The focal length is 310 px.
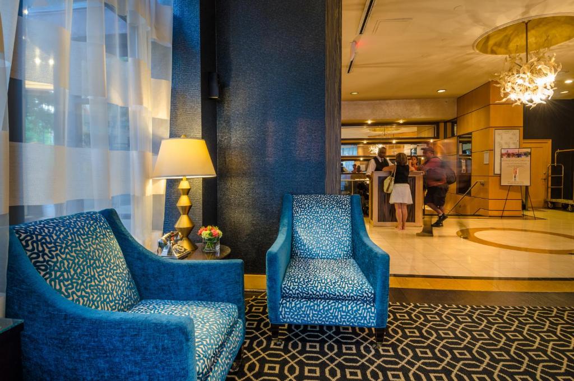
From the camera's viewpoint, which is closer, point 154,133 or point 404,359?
point 404,359

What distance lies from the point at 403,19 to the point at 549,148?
732 centimetres

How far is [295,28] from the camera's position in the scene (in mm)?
2883

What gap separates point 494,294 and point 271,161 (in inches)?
92.2

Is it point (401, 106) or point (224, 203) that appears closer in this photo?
point (224, 203)

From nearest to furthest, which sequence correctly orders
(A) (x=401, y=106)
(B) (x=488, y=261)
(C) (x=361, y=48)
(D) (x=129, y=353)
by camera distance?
(D) (x=129, y=353) → (B) (x=488, y=261) → (C) (x=361, y=48) → (A) (x=401, y=106)

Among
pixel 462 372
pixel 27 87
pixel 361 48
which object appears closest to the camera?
pixel 27 87

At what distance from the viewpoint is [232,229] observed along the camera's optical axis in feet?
9.79

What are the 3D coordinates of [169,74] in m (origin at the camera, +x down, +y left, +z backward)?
(-0.90, 0.92, -2.44)

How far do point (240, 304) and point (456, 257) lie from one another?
339 cm

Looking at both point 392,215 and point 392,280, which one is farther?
point 392,215

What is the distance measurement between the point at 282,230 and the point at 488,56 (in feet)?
17.5

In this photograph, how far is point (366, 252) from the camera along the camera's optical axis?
211 centimetres

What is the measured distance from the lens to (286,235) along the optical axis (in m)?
2.28

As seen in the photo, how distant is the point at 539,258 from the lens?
12.8 ft

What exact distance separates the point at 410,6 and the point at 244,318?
393cm

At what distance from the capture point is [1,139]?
1081 mm

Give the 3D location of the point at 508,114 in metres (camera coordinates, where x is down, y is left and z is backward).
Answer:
(-1.70, -4.96, -6.98)

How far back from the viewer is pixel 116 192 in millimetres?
1884

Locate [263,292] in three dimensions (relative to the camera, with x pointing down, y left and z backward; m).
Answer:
(0.92, 0.22, -2.81)

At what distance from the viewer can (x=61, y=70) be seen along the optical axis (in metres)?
1.41

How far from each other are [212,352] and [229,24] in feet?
9.17

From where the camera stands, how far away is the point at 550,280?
10.3 ft
